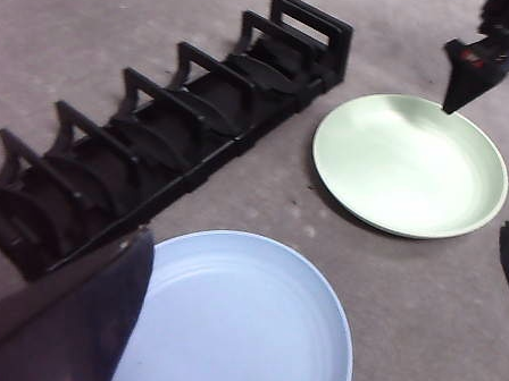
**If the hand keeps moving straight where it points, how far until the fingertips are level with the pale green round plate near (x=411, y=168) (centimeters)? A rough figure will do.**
about 39 cm

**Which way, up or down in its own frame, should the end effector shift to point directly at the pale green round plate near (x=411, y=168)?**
down

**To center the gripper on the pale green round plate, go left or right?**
right

